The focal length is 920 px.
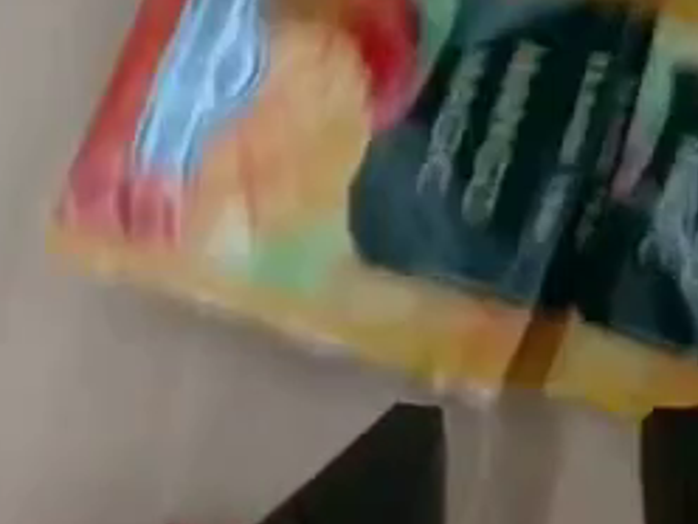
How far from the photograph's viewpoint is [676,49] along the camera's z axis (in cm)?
13.2

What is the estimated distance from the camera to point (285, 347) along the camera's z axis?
144 mm

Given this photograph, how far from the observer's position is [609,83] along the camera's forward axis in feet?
0.382

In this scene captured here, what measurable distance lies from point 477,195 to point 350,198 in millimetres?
17

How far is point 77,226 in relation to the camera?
0.138 m

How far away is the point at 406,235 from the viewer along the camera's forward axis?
11.9 centimetres

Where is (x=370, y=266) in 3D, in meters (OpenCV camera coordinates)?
(0.003, 0.001, 0.120)

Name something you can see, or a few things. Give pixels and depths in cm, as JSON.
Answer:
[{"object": "orange sachets", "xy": [451, 153], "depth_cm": 11.9}]

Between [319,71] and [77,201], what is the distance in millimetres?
41

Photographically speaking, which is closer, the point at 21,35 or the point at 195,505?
the point at 195,505

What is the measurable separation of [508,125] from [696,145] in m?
0.032

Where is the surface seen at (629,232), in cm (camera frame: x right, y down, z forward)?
(4.0, -0.4, 12.9)

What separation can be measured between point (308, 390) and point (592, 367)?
0.043m

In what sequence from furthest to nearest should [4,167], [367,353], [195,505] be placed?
[4,167]
[195,505]
[367,353]

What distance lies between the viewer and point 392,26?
4.93 inches

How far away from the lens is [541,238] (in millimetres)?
113

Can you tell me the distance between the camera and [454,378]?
114 mm

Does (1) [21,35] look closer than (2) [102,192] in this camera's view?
No
